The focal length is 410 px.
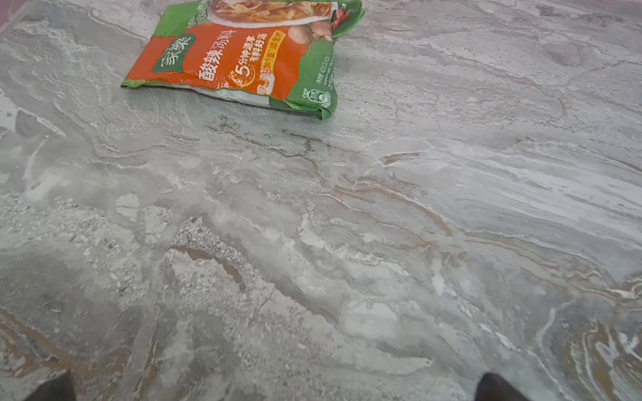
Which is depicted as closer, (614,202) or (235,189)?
(235,189)

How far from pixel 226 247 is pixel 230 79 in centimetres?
9.9

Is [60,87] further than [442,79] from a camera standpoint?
No

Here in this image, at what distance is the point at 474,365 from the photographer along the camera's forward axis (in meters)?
0.175

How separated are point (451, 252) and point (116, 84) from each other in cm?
21.7

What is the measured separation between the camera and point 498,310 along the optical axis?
191 millimetres

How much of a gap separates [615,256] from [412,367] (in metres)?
0.119

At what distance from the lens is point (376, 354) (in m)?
0.172

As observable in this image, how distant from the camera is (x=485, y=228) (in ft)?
0.710

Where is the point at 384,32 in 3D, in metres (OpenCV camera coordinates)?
(0.048, -0.124, 0.319)

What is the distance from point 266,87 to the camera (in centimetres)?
23.3

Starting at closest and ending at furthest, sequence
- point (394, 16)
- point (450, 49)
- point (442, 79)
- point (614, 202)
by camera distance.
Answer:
point (614, 202) → point (442, 79) → point (450, 49) → point (394, 16)

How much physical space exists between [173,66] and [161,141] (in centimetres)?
5.0

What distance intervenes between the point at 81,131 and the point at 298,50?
13.4 cm

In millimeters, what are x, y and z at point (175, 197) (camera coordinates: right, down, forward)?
(-74, -2, 202)

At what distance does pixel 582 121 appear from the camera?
0.277 m

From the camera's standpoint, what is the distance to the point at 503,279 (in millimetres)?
201

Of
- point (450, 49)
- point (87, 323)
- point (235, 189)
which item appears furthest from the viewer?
point (450, 49)

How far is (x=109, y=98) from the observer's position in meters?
0.238

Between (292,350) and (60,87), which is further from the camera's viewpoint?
(60,87)

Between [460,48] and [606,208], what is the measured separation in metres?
0.144

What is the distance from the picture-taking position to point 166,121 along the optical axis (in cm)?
23.3

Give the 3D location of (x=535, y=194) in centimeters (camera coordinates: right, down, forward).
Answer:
(11.2, -0.5, 23.4)
